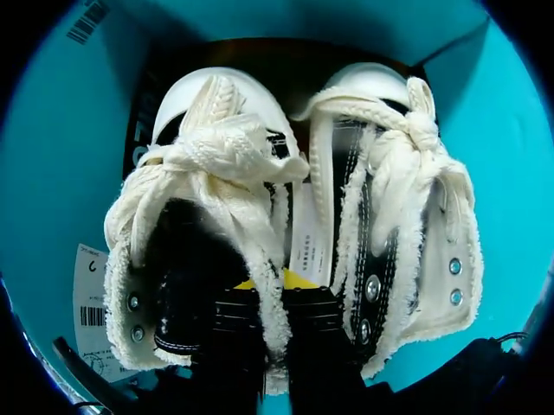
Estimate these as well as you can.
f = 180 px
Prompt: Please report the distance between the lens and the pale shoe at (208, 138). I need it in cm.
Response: 5.2 cm

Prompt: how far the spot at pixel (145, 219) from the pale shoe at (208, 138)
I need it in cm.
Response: 3.7 cm

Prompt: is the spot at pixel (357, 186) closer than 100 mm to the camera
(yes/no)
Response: yes

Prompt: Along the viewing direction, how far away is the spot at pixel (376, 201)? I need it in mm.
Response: 65 mm

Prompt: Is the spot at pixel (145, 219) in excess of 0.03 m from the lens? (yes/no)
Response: yes

